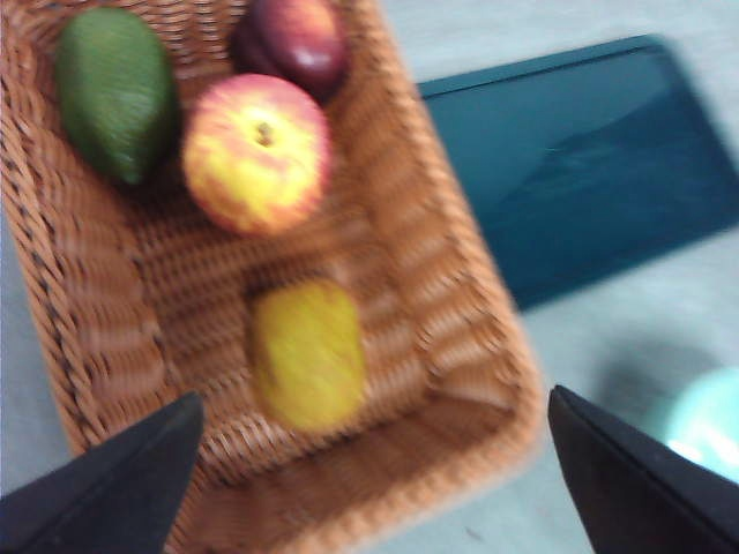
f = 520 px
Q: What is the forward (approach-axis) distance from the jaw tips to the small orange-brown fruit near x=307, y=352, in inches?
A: About 4.0 in
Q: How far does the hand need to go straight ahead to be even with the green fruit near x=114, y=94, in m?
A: About 0.148 m
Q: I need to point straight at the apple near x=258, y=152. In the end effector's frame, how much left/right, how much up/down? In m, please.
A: 0.054 m to the left / 0.042 m up
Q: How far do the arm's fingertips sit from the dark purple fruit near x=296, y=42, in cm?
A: About 20.3 cm
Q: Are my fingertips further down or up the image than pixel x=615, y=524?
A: Up
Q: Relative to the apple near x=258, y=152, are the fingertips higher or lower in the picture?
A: Lower
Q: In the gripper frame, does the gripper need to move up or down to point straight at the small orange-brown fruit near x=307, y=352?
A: Down
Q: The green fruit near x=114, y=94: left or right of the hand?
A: Left
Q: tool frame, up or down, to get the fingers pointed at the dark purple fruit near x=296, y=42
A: Up
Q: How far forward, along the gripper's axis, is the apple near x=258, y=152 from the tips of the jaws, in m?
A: About 0.130 m
